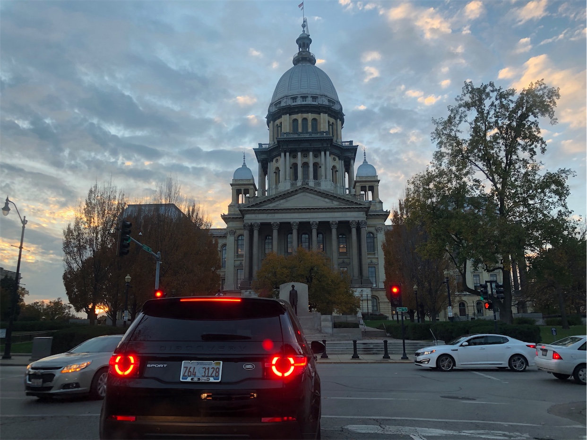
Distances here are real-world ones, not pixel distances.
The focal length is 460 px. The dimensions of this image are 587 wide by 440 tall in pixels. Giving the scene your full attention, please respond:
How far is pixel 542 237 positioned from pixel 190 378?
85.4 feet

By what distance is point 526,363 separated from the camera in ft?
54.8

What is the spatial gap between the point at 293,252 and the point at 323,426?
59151mm

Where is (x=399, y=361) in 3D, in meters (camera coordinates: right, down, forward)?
(5.13, 6.83, 22.28)

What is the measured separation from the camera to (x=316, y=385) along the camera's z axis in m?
4.93

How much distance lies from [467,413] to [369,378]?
608 centimetres

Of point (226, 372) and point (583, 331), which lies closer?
point (226, 372)

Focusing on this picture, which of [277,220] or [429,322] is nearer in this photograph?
[429,322]

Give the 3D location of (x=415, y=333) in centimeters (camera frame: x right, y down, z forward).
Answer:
(864, 808, 3272)

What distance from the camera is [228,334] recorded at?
437cm

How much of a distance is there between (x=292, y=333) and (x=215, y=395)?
3.12 feet

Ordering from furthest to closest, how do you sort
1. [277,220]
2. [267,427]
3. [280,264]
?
[277,220] > [280,264] > [267,427]

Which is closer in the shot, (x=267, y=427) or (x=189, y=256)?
(x=267, y=427)

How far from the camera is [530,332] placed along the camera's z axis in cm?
2272

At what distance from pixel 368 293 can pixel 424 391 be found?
56.9m

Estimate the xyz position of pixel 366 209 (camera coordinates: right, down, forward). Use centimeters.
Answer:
(1140, -161, 7150)

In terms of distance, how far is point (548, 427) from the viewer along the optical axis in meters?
7.56

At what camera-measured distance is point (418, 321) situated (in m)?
44.9

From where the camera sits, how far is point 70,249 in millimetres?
33250

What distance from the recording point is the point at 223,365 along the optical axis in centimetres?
415

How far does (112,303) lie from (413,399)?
29244mm

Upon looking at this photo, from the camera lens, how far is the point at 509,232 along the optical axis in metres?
24.6

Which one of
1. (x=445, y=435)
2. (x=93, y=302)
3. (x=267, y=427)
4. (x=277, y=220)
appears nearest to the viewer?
(x=267, y=427)
